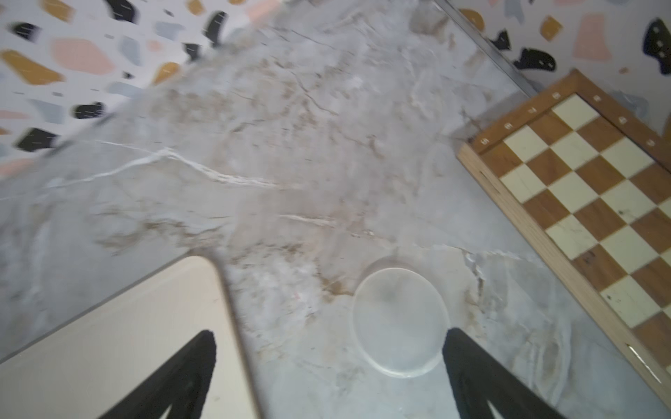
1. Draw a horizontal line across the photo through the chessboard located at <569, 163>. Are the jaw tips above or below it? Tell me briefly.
In the photo, the jaw tips are below the chessboard located at <569, 163>.
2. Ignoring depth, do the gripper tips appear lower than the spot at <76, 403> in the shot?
No.
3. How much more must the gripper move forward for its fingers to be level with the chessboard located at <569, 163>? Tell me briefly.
Still 5.1 inches.
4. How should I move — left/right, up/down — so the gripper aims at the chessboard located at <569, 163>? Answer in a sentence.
It needs 7.8 inches right and 1.2 inches up.
